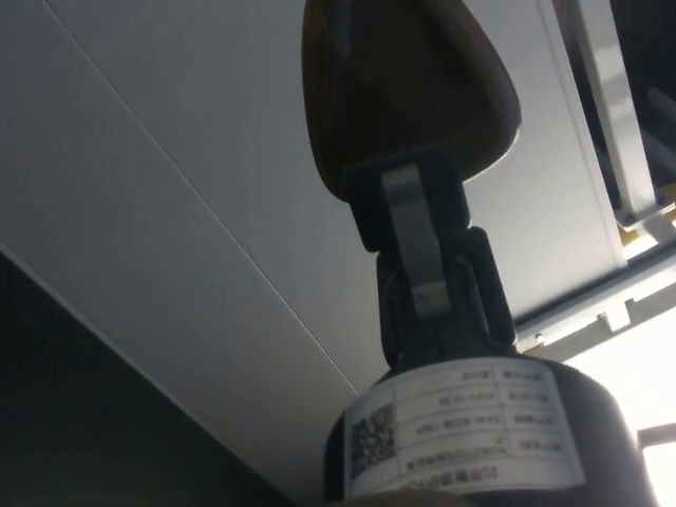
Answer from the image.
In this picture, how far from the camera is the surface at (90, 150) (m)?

About 1.325 m.

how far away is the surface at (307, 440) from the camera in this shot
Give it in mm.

About 1986 mm.

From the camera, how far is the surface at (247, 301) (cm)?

About 162.3 cm.

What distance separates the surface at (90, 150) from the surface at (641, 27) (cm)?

About 197.5 cm.

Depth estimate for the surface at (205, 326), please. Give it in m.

About 1.649 m.

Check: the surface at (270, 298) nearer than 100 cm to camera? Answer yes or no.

No.

